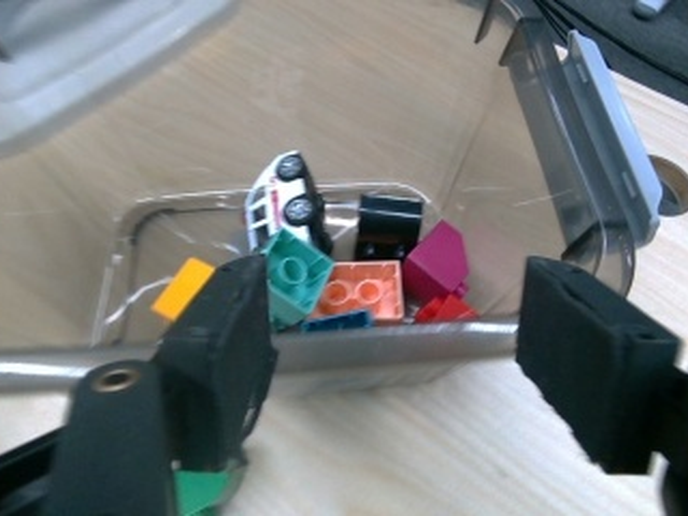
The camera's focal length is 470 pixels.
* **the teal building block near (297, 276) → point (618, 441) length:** 16.2 cm
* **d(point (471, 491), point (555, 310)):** 17.2 cm
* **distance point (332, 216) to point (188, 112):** 12.5 cm
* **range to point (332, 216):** 28.6 cm
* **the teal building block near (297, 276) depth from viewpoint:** 21.8 cm
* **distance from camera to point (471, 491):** 22.0 cm
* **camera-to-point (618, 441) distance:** 7.0 cm
